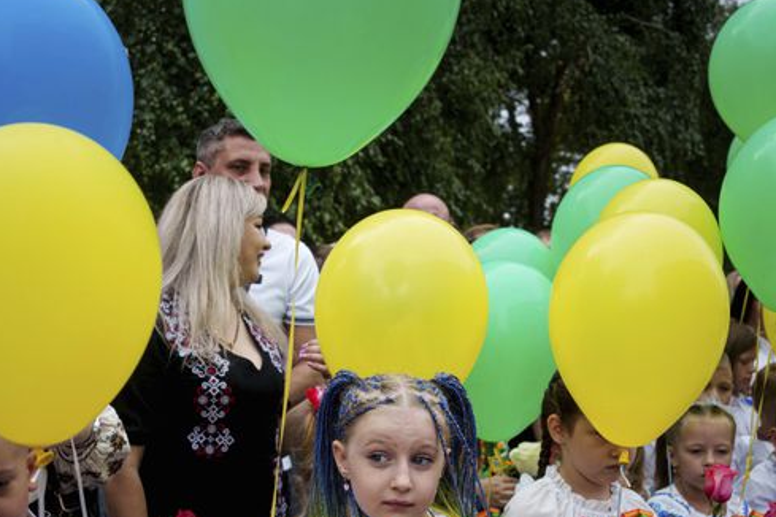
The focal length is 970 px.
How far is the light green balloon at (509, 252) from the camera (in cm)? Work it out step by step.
Opposite edges: (472, 245), (556, 263)
True span ≈ 36.5 cm
Span in the image = √((556 − 472)² + (263 − 245)²) = 86 px
Depth = focal length × true span ÷ span in the image = 970 × 36.5 ÷ 86 = 411.7 cm
